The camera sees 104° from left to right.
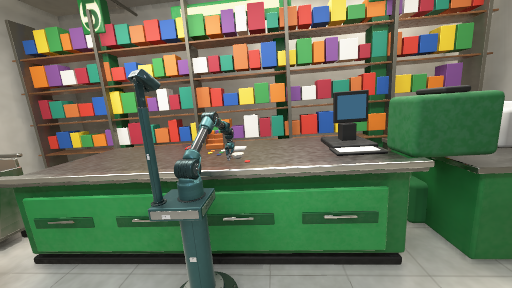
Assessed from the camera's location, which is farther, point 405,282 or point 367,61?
point 367,61

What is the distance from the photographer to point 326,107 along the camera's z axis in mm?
5090

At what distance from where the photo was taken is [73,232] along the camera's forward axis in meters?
1.76

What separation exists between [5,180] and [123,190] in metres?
0.92

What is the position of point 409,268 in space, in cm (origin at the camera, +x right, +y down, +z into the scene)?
(120.8, 98.0, 159.7)

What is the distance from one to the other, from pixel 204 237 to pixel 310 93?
321.5 cm

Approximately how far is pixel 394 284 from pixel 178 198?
1.65m

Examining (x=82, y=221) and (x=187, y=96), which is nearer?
(x=82, y=221)

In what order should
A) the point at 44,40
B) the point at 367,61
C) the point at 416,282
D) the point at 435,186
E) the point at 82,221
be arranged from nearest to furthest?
the point at 416,282 < the point at 82,221 < the point at 435,186 < the point at 367,61 < the point at 44,40

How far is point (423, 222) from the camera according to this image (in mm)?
2117

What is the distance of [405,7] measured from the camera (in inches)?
133.17

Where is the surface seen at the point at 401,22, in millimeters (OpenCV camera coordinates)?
(2472, -2064, 3447)

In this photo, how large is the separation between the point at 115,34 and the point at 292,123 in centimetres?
380.5

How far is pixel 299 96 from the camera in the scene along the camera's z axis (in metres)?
3.80

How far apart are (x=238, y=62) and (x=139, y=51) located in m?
2.00

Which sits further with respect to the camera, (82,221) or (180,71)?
(180,71)

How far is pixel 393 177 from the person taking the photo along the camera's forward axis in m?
1.53

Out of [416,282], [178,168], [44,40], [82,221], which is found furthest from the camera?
[44,40]

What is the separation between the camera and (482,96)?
1437 millimetres

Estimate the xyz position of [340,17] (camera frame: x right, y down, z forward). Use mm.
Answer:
(1454, -2176, 3490)

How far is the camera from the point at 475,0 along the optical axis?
328.3 centimetres

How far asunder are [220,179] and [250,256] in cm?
72.5

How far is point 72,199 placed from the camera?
1699 mm
